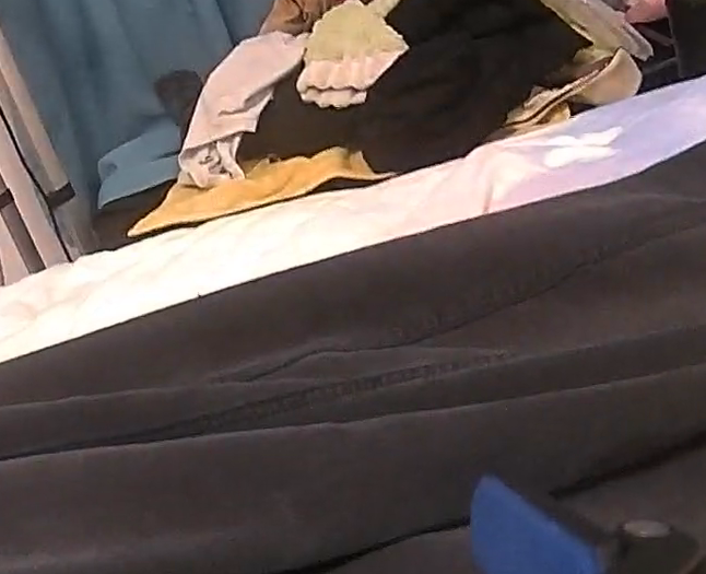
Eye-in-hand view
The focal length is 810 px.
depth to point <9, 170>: 143.6 centimetres
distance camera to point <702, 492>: 29.9 centimetres
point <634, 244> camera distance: 44.2 centimetres
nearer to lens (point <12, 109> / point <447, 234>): point <447, 234>
